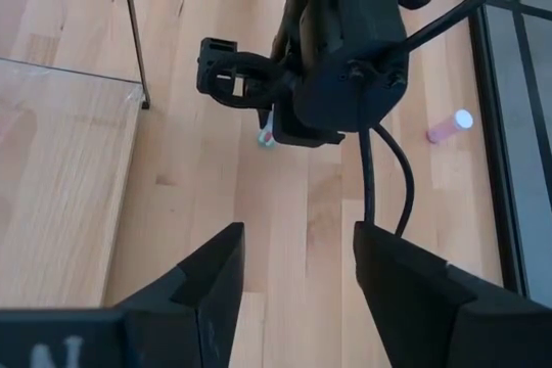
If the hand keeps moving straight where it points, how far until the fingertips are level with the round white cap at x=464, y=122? Approx. 13.5 in.
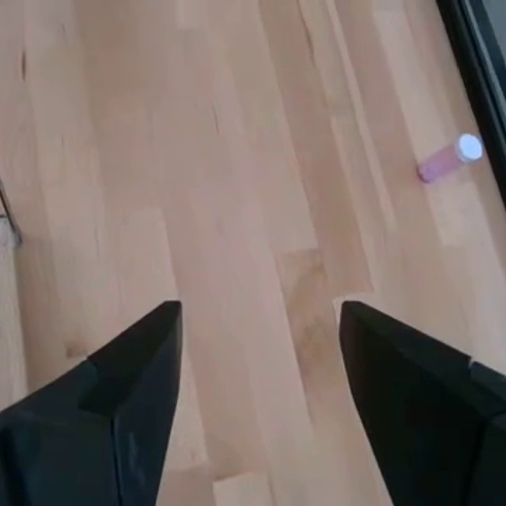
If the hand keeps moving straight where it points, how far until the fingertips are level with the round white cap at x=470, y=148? Approx. 13.4 in.
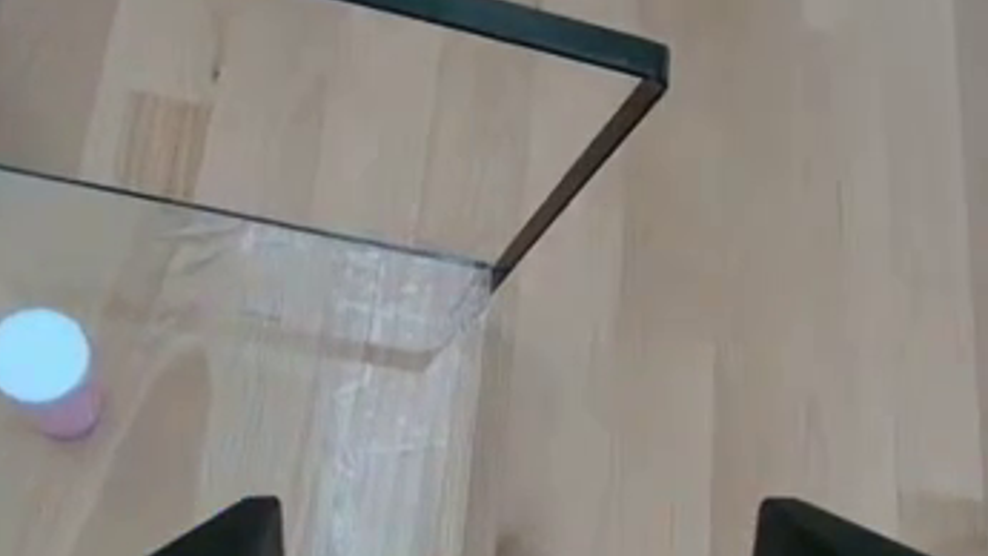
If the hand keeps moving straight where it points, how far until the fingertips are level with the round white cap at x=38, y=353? Approx. 5.5 in.
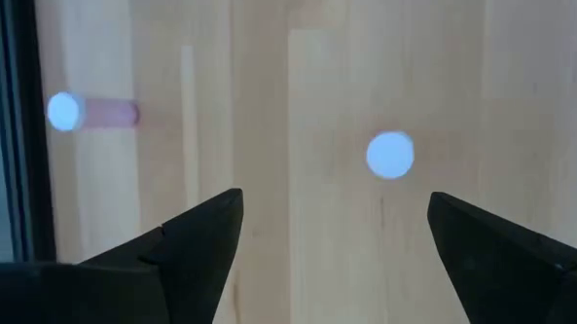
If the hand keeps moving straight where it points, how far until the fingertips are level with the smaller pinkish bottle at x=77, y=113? Approx. 4.6 in.
